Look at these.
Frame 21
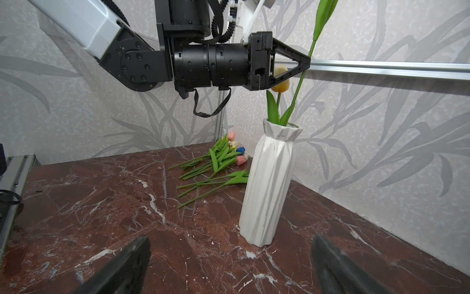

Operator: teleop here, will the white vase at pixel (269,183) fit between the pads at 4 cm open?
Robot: no
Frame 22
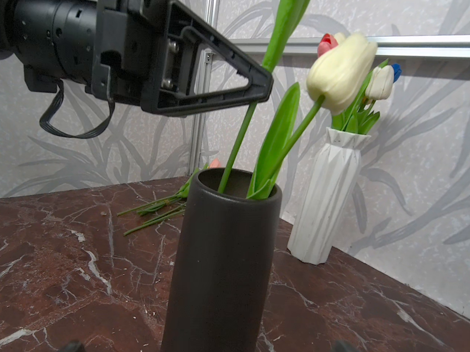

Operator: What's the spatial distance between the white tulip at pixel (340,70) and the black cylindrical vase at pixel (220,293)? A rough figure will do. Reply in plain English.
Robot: Somewhere around 16 cm.
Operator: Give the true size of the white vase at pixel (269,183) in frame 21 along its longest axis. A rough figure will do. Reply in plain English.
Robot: around 24 cm
